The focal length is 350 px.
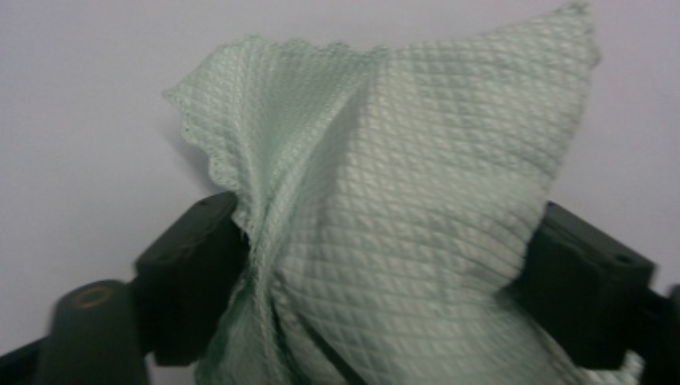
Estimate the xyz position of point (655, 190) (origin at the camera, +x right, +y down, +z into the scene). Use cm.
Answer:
(10.1, -0.1, 11.1)

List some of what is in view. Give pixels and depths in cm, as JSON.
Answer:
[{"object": "cloth", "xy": [401, 209], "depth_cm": 7.0}]

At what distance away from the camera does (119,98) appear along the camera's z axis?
12.4 cm

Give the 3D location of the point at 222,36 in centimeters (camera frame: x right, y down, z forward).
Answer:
(-4.5, -6.1, 13.5)

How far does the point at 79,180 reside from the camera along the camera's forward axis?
0.112 m

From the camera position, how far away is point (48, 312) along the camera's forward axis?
0.318 feet

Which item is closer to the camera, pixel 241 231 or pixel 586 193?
pixel 241 231

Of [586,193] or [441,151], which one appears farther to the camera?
[586,193]

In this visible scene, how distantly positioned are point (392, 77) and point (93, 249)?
0.324ft

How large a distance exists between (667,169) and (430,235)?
10.2 cm

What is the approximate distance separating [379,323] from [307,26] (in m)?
0.116

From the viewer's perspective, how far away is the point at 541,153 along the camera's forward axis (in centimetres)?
7.3

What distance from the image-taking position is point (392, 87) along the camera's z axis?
80 mm

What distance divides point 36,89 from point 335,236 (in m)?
0.130

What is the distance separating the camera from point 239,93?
9.2cm

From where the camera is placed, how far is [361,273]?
6.9cm

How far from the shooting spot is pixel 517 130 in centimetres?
7.2
